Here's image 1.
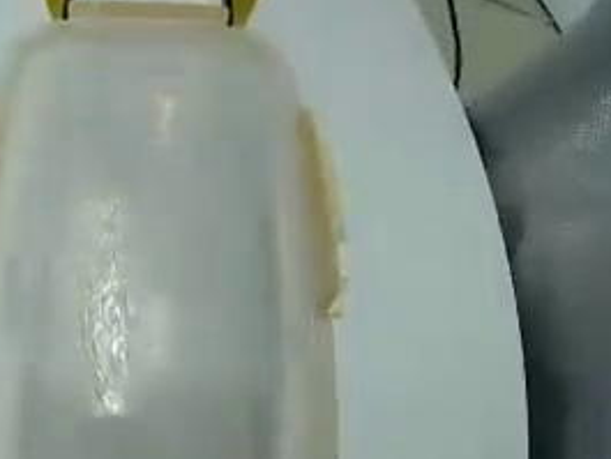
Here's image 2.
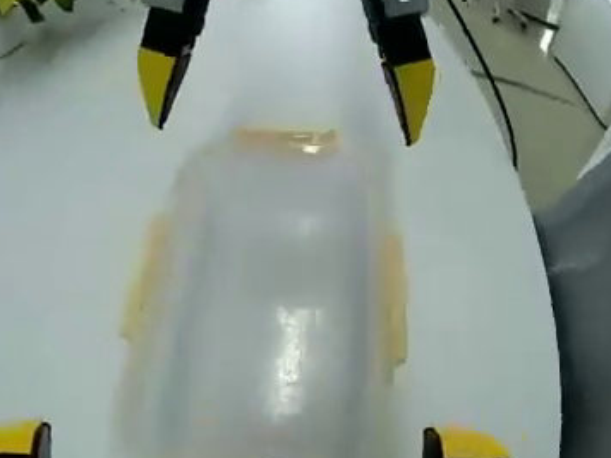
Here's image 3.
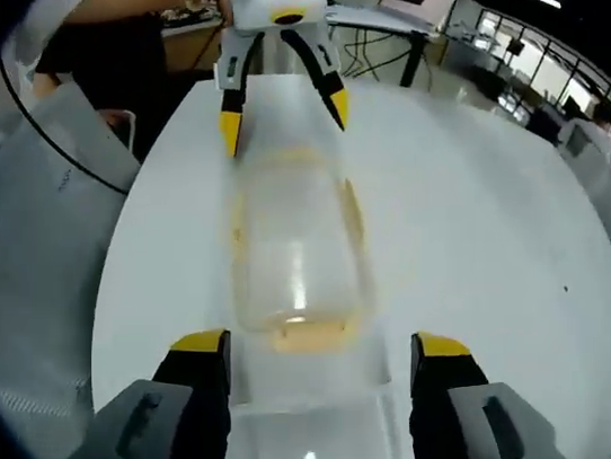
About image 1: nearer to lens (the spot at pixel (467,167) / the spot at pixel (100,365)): The spot at pixel (100,365).
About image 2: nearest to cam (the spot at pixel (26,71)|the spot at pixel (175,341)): The spot at pixel (175,341).
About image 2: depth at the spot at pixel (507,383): 19 centimetres.
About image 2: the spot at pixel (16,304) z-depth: 21 centimetres.
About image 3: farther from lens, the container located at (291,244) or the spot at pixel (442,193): The spot at pixel (442,193).
